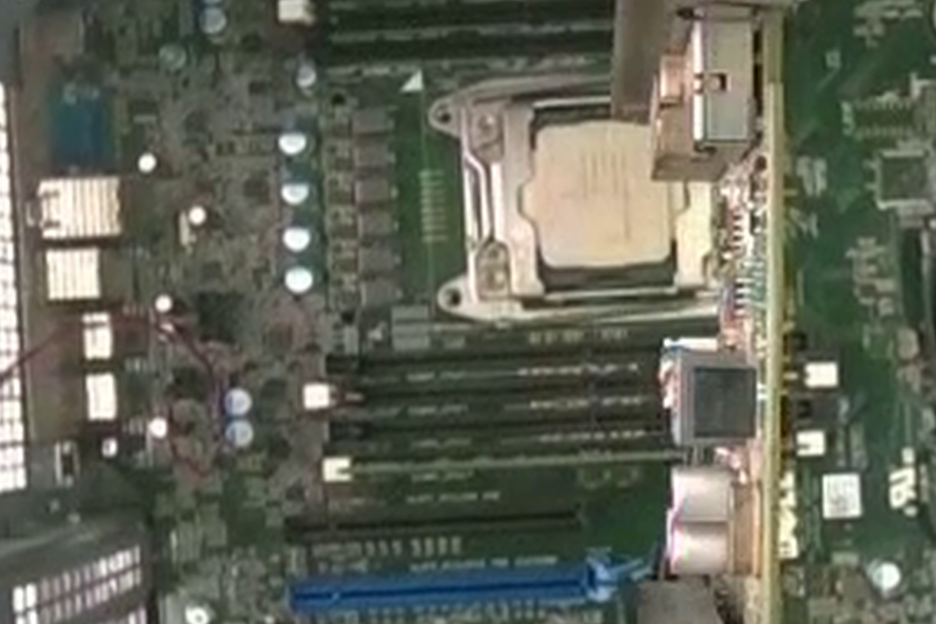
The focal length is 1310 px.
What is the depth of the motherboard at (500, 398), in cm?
39.3
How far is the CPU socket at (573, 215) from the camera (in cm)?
39.5
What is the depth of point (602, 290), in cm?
39.5
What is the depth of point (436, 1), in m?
0.397
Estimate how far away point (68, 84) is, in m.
0.390
